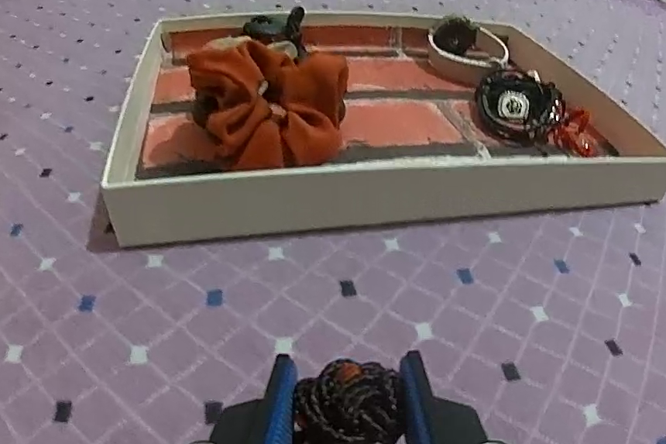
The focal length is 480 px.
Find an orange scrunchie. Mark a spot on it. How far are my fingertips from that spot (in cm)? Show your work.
Where the fingertips would meet: at (343, 364), depth ≈ 13.1 cm
Orange scrunchie: at (290, 122), depth ≈ 22.2 cm
Forward = object depth − fingertip depth = 22.2 − 13.1 = 9.1 cm
Right of the fingertips ≈ -2.6 cm
Down from the fingertips ≈ -9.1 cm
Straight-line distance = √(forward² + right² + down²) = √(9.1² + (-2.6)² + (-9.1)²) = 13.1 cm
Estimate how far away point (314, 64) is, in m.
0.229
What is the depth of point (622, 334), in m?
0.184
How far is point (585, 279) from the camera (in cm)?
20.9
